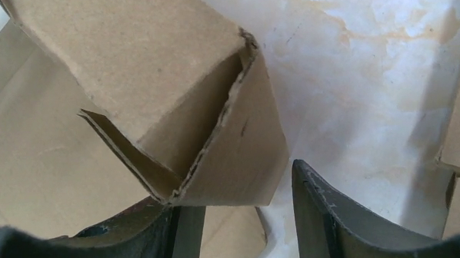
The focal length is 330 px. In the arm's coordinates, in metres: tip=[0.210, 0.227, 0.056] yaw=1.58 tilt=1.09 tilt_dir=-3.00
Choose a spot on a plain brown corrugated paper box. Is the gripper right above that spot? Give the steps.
Plain brown corrugated paper box: at (161, 61)
Spot straight below the gripper: (249, 167)
Error right in the image: about 0.003 m
Error up in the image: about 0.017 m
Image right, in the arm's axes = (cos(yaw), sin(yaw)) = (cos(1.58), sin(1.58)) = (-0.009, 1.000)
Image up, in the arm's axes = (-sin(yaw), cos(yaw)) = (-1.000, -0.009)
Move = error right * image right + error up * image up = 0.003 * (-0.009, 1.000) + 0.017 * (-1.000, -0.009) = (-0.017, 0.003) m
Target = tip + move = (0.210, 0.227) + (-0.017, 0.003) = (0.193, 0.230) m
Distance to move = sqrt((-0.017)^2 + 0.003^2) = 0.017 m
Lined up (within 0.02 m)? 0.017 < 0.02, so yes
